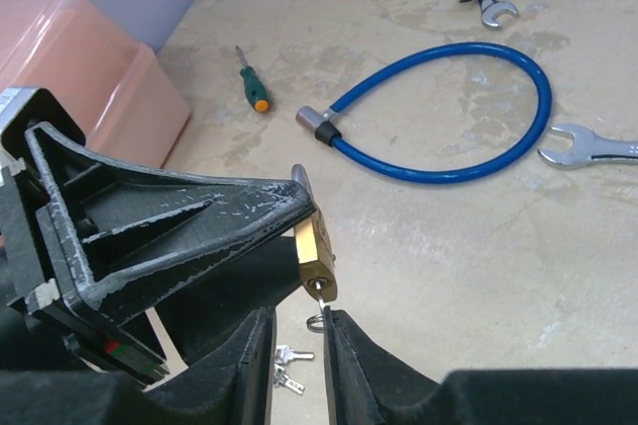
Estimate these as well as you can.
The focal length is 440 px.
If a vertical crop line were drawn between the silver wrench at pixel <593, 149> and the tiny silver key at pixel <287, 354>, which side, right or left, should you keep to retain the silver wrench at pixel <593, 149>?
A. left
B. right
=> B.
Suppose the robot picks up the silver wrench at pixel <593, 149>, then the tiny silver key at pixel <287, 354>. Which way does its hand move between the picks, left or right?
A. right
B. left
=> B.
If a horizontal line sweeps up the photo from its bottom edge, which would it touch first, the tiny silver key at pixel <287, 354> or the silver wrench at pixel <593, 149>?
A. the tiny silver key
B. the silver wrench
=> A.
